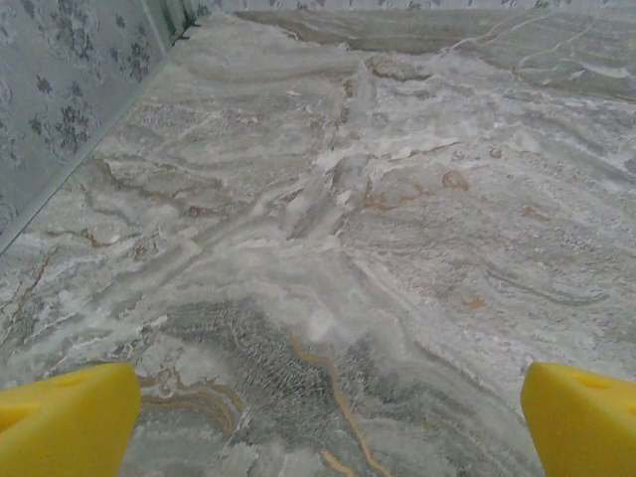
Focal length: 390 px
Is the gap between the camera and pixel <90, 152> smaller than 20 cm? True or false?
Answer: False
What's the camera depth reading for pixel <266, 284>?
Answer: About 18.2 cm
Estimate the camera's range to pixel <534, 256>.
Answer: About 17.8 cm
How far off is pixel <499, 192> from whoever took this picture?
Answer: About 20.5 cm
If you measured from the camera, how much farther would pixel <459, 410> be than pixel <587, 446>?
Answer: About 6.9 cm
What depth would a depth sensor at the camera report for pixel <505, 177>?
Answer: About 21.1 cm
